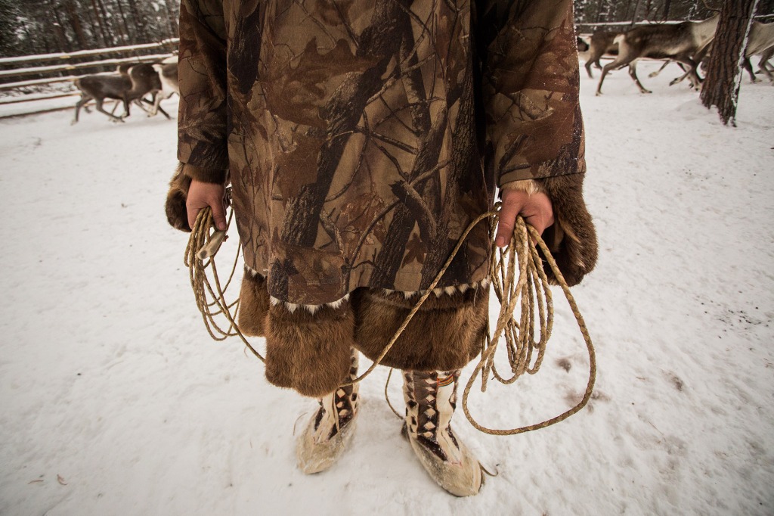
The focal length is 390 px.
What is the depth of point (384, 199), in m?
0.613
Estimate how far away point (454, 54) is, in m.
0.580
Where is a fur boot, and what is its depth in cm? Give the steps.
Pixel: (439, 431)
Edges: (417, 371), (460, 495)
Apparent size = √((460 − 417)² + (495 − 371)²) = 131 px
Physical size ≈ 33.1 cm
Distance = focal length × physical size / apparent size = 390 × 33.1 / 131 = 98.5 cm
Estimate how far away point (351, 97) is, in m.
0.553
